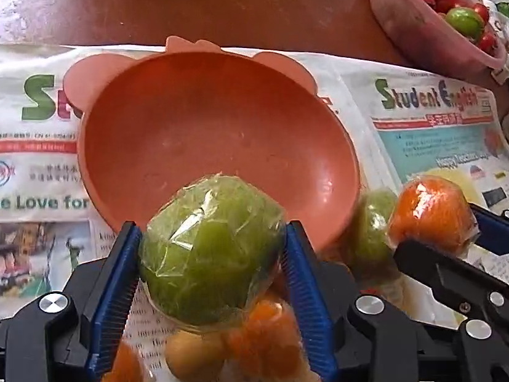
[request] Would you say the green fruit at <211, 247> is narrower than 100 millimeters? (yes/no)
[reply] yes
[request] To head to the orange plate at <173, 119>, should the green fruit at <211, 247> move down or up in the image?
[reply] up
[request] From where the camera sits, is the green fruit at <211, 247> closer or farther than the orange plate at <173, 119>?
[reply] closer
